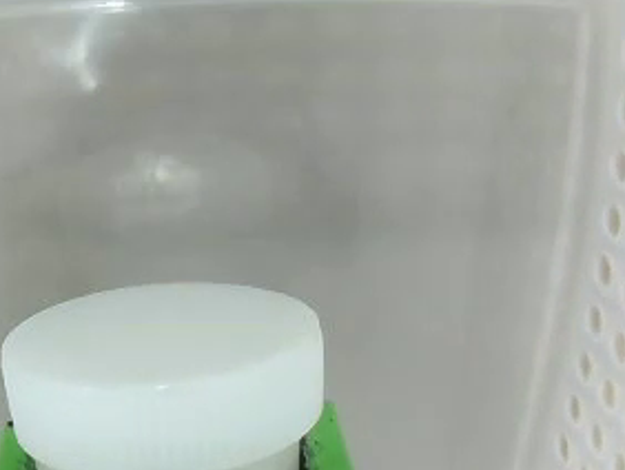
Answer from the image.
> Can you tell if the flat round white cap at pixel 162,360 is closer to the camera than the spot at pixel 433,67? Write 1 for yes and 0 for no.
1
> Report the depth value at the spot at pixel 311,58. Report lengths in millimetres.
about 154 mm
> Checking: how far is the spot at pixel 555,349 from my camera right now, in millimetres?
about 188 mm
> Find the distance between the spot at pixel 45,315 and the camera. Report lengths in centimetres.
about 13.4 cm
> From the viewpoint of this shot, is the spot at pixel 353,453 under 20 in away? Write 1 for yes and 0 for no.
1
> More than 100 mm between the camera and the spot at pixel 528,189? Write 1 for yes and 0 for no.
1
